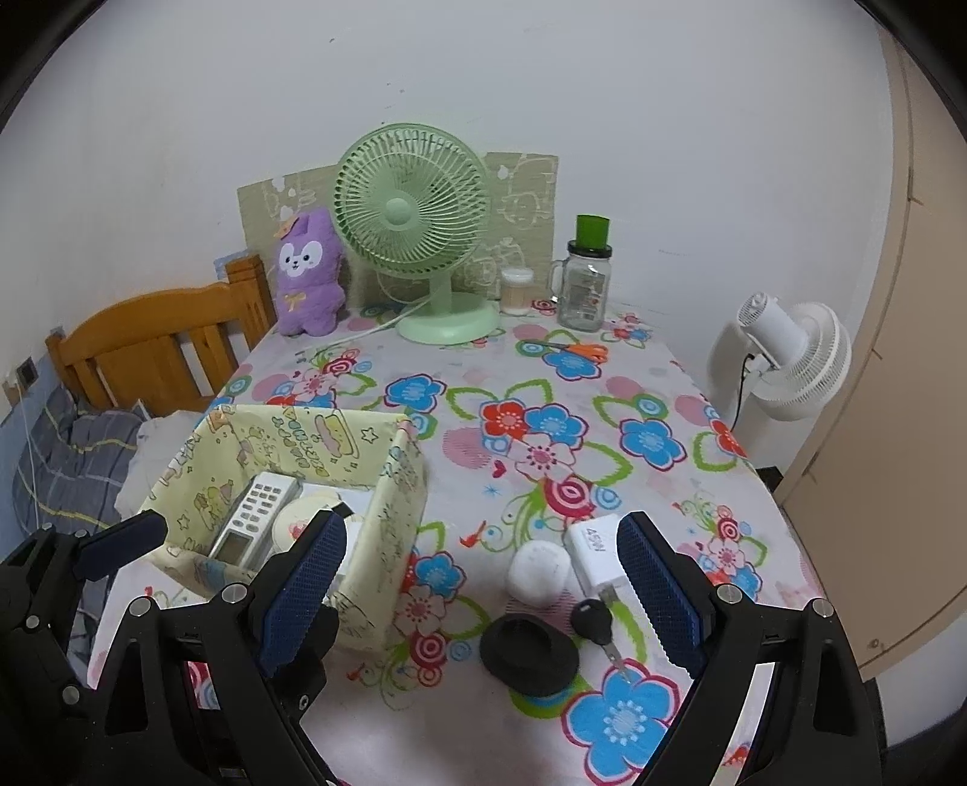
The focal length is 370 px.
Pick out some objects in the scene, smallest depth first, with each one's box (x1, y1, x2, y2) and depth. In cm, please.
1. black oval object: [480, 613, 579, 697]; 20.8 cm
2. black car key: [570, 598, 631, 683]; 23.2 cm
3. white remote control: [209, 472, 300, 570]; 25.4 cm
4. white power adapter: [564, 514, 629, 605]; 26.1 cm
5. green desk fan: [333, 123, 499, 345]; 38.1 cm
6. orange scissors: [532, 341, 609, 365]; 52.7 cm
7. glass mason jar mug: [549, 215, 612, 332]; 53.8 cm
8. purple plush toy: [276, 208, 345, 336]; 55.2 cm

